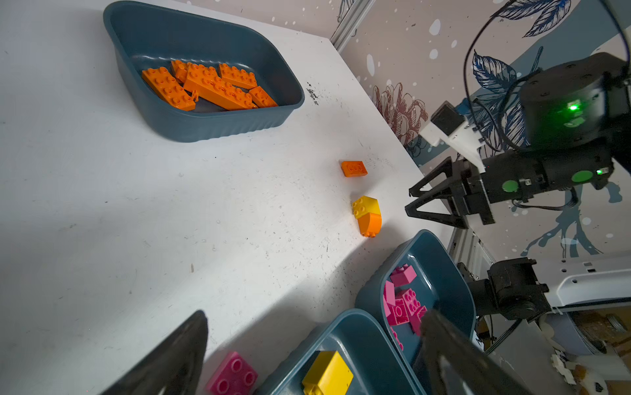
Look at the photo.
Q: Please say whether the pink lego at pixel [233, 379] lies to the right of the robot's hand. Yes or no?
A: no
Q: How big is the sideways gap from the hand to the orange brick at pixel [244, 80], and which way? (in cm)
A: 11.8 centimeters to the left
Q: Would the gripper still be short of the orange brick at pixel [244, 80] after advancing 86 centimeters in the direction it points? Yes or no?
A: no
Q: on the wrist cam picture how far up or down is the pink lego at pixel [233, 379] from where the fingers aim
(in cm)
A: 13.9 centimeters down
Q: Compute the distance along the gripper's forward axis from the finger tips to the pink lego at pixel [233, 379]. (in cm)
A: 4.6 centimeters
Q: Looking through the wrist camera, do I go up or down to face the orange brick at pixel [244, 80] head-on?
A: up
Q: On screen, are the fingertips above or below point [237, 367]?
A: above
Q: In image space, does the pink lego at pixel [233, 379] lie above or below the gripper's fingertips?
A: below
